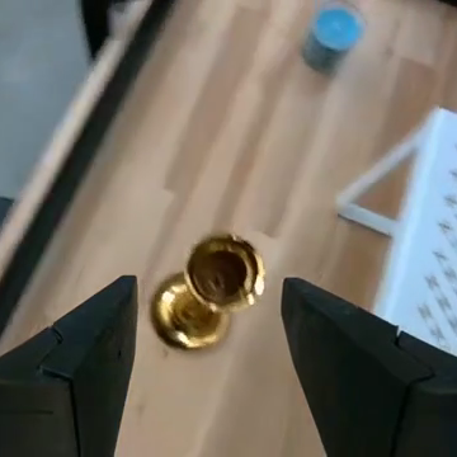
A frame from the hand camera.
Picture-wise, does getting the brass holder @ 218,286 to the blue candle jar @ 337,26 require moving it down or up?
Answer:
up
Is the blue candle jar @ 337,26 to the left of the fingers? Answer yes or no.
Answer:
no
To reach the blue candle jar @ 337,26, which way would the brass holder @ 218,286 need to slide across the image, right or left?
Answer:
right
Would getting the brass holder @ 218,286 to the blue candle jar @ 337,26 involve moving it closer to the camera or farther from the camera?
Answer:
farther
